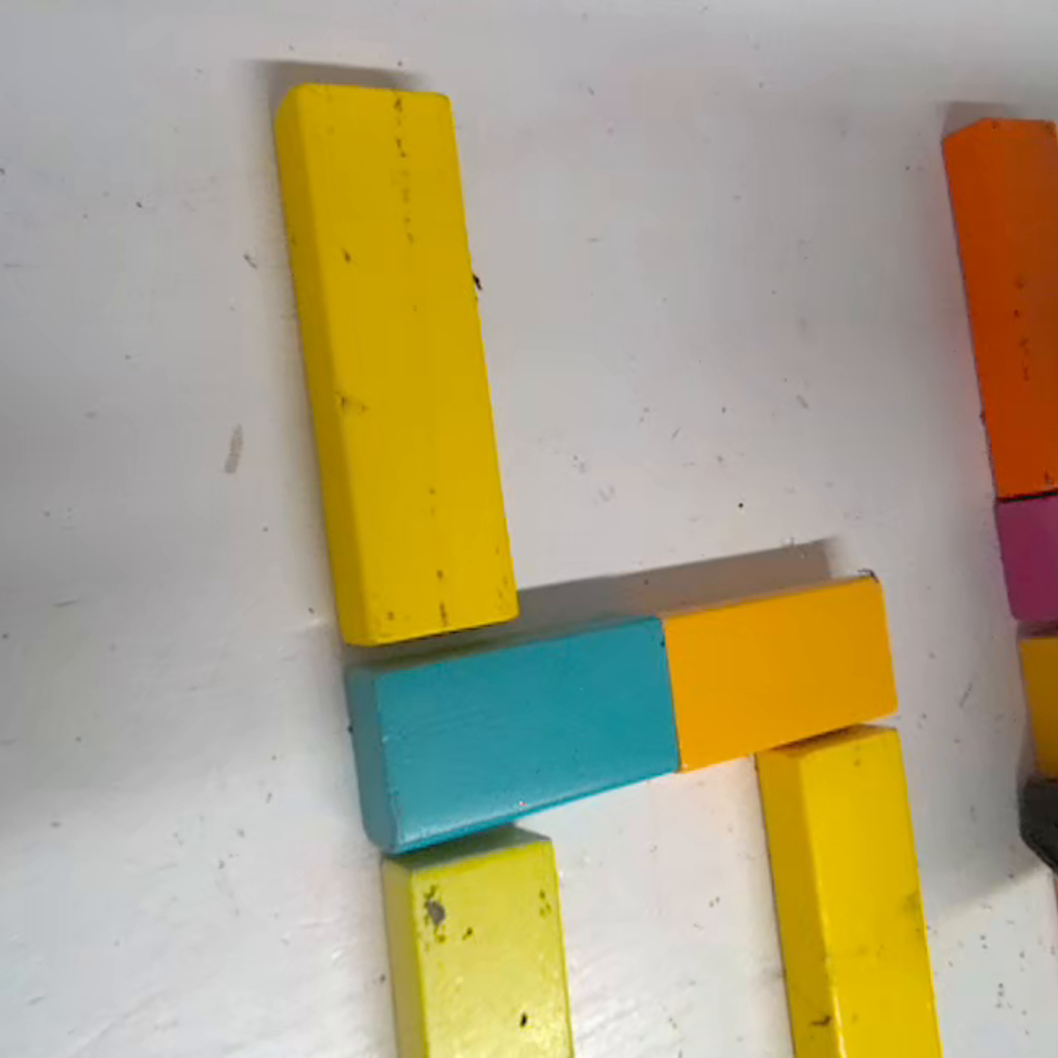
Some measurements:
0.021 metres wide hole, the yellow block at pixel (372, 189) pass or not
no
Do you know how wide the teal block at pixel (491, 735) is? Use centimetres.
2.8 centimetres
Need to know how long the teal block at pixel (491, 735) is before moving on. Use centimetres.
6.1 centimetres
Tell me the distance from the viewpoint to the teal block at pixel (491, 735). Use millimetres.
191 millimetres
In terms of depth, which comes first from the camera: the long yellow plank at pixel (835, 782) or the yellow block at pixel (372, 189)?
the yellow block
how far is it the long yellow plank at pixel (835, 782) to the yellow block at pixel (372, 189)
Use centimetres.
14.5 centimetres
